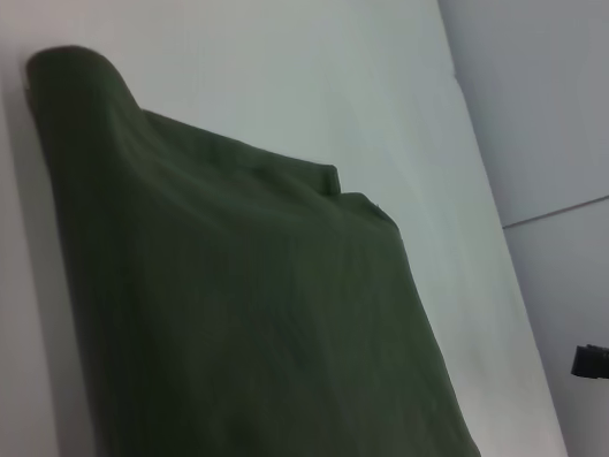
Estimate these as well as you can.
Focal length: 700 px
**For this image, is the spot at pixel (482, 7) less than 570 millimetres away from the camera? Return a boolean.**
false

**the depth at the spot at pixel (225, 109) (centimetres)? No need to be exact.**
37 centimetres

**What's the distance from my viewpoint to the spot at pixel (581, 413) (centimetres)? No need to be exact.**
84 centimetres

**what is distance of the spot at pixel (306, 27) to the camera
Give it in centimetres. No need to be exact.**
50 centimetres

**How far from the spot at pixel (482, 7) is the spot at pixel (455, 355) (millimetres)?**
523 millimetres

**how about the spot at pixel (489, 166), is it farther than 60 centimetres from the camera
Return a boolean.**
true

